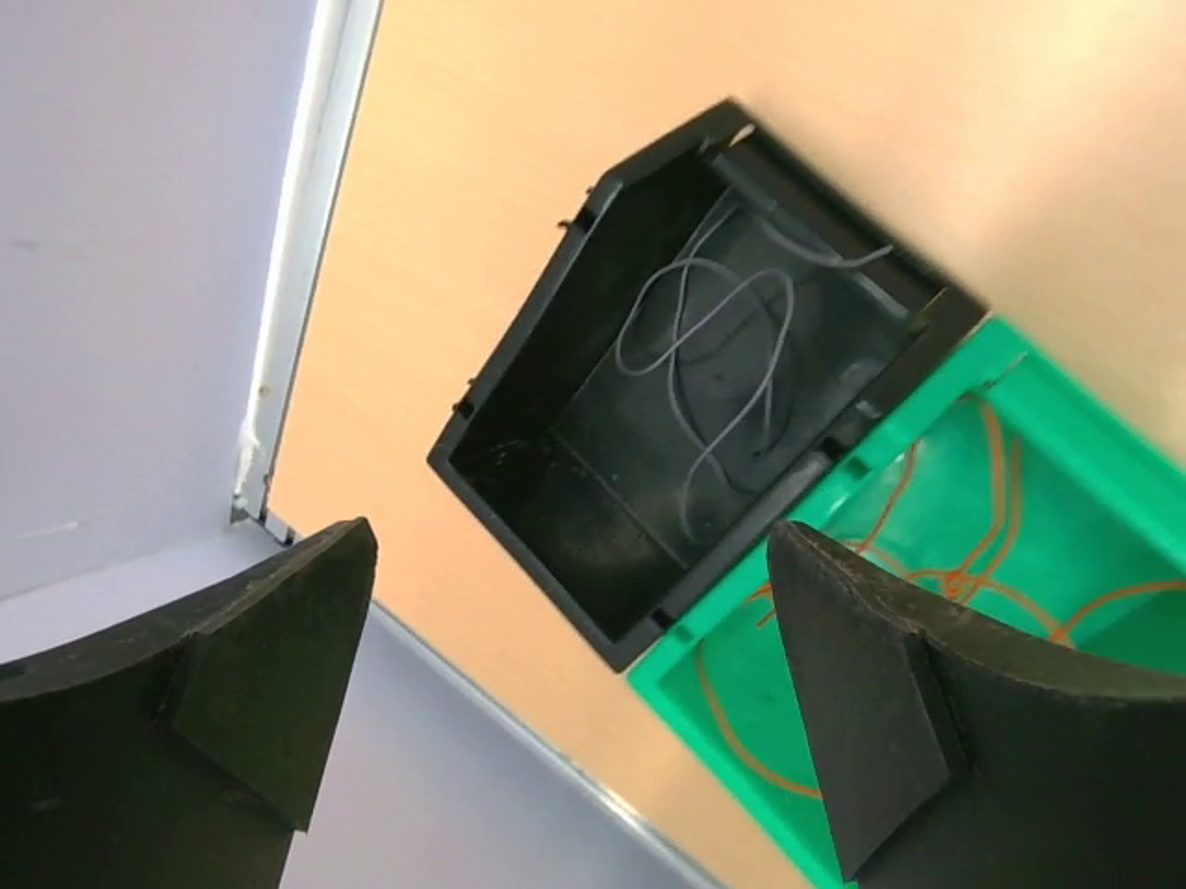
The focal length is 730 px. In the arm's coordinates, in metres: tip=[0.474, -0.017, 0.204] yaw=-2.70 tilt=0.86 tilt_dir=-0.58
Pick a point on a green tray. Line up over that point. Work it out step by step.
Green tray: at (1003, 491)
Going straight down, the gripper lands at: (807, 422)
Offset right in the picture: about 0.074 m
Offset up in the picture: about -0.022 m
Picture right, in the arm's axes = (cos(yaw), sin(yaw)) = (cos(-2.70), sin(-2.70)) = (-0.904, -0.427)
Picture up, in the arm's axes = (-sin(yaw), cos(yaw)) = (0.427, -0.904)
Move = offset right * picture right + offset up * picture up = 0.074 * (-0.904, -0.427) + (-0.022) * (0.427, -0.904) = (-0.076, -0.012) m
Goal = tip + move = (0.474, -0.017) + (-0.076, -0.012) = (0.398, -0.029) m
Length of the move = sqrt((-0.076)^2 + (-0.012)^2) = 0.077 m
Already lined up (within 0.02 m)? 0.077 >= 0.02, so no
